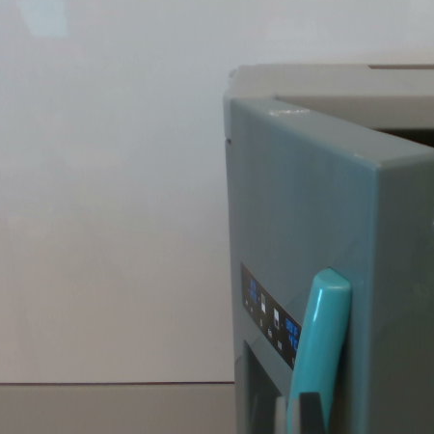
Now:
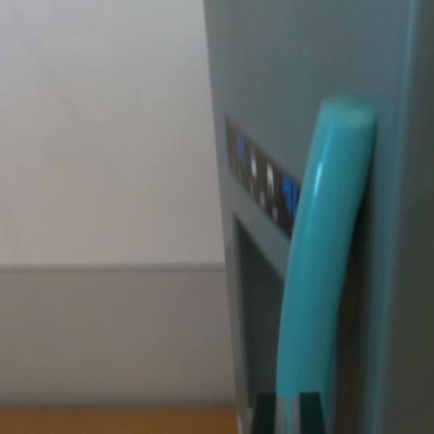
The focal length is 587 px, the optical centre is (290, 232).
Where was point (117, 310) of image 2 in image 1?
[127, 419]
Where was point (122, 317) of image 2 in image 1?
[132, 426]
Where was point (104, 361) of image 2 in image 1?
out of view
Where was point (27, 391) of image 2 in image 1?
out of view
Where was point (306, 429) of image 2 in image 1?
on the gripper
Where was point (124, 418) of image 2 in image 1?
out of view
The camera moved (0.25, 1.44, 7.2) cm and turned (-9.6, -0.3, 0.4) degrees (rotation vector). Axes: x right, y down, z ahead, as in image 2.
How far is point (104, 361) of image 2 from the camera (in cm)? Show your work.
Same point in image 1: out of view, so can't triangulate
Estimated depth ~ 61.5 cm
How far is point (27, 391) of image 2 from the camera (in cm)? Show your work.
Same point in image 1: out of view, so can't triangulate
Estimated depth ~ 62.7 cm
